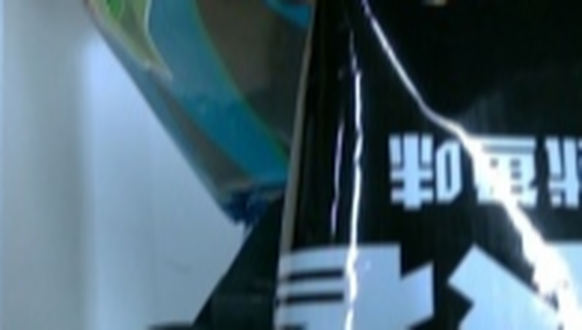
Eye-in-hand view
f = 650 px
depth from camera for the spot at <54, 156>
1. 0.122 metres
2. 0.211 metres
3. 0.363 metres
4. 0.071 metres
2
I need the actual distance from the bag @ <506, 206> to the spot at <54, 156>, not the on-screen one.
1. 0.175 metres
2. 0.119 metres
1
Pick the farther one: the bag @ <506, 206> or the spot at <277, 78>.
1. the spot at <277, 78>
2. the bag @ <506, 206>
1
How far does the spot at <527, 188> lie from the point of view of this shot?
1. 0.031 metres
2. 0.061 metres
2
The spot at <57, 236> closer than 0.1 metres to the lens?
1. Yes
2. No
2
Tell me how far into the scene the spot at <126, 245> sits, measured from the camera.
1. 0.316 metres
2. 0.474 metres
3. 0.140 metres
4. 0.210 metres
4
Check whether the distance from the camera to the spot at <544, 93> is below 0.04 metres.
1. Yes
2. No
2
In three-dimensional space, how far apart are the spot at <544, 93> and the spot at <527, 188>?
0.010 metres
